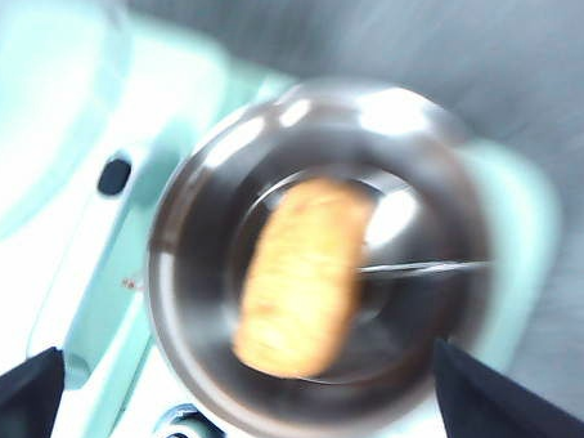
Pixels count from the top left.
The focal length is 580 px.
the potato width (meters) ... 0.05
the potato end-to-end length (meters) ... 0.09
